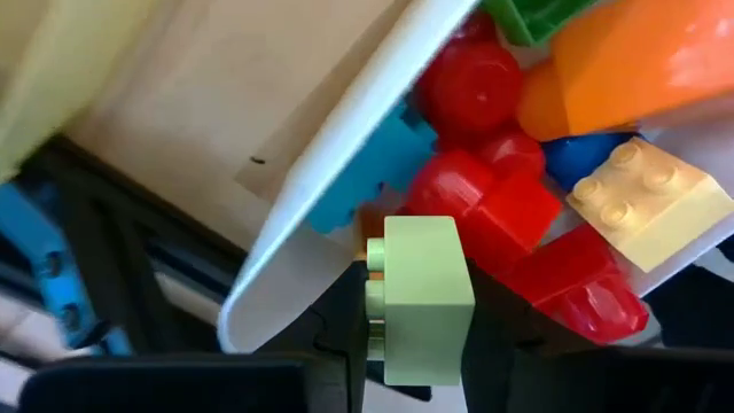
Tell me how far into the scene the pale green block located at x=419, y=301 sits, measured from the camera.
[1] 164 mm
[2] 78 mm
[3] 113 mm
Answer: 2
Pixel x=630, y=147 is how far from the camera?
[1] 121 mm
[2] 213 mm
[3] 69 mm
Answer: 1
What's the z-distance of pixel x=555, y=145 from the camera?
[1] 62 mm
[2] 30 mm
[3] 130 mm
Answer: 3
